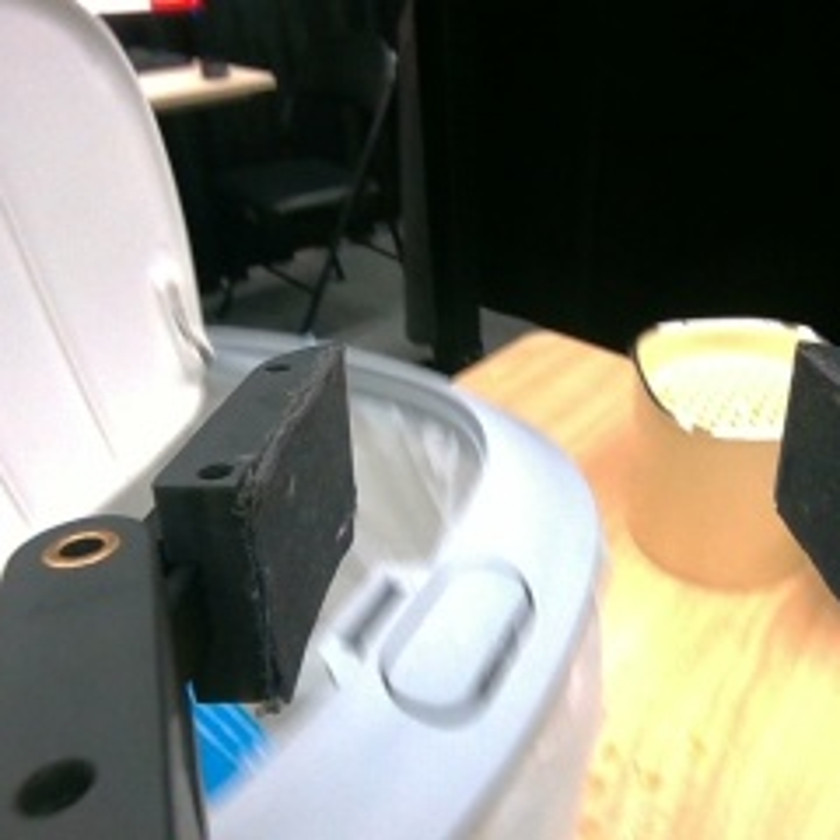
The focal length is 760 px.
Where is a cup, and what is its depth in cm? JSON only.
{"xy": [715, 362], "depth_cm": 54.4}
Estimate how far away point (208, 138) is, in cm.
213.6
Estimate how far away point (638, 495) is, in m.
0.52
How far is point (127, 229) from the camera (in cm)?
23.5
